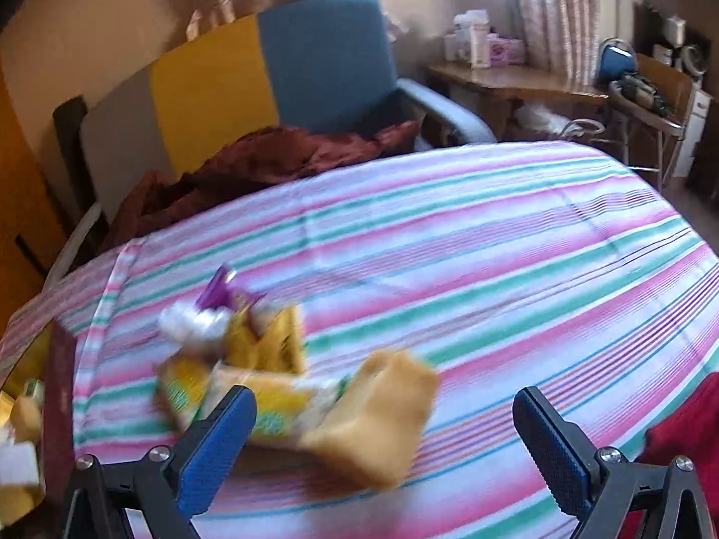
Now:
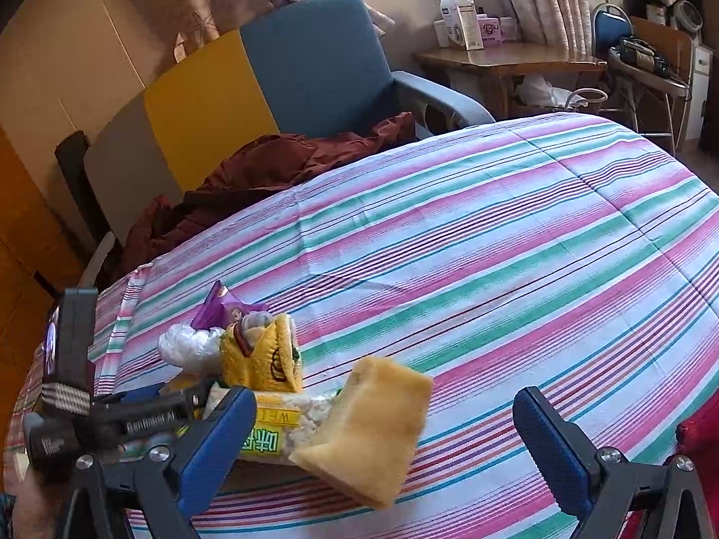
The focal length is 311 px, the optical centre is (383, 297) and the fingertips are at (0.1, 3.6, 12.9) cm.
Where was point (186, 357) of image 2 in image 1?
[188, 337]
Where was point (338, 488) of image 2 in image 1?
[345, 472]
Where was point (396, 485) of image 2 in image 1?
[402, 471]
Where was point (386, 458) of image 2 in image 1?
[394, 446]
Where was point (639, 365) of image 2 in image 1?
[615, 377]
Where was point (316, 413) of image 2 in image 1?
[321, 400]
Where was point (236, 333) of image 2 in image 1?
[246, 318]
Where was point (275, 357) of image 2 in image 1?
[285, 344]
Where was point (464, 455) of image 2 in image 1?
[464, 444]
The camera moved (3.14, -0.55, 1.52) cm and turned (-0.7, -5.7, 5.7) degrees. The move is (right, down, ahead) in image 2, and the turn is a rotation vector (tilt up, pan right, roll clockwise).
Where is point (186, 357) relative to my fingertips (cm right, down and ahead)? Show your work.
In image 1: (188, 337)
Lens distortion: too large to triangulate
Depth by eye ≈ 21.9 cm
Right of the camera ≈ -16.6 cm
Down from the camera ≈ 5.1 cm
From the fingertips = (right, down, depth) - fingertips = (-16.6, 5.1, 21.9) - (0.1, 3.6, 12.9) = (-16.7, 1.5, 9.0) cm
Between the fingers? no
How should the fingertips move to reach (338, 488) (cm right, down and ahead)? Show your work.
In image 1: (345, 472)
Lens distortion: too large to triangulate
Depth by eye ≈ 13.3 cm
Right of the camera ≈ -2.3 cm
Down from the camera ≈ 9.6 cm
From the fingertips = (right, down, depth) - fingertips = (-2.3, 9.6, 13.3) - (0.1, 3.6, 12.9) = (-2.4, 6.0, 0.4) cm
Between the fingers? no
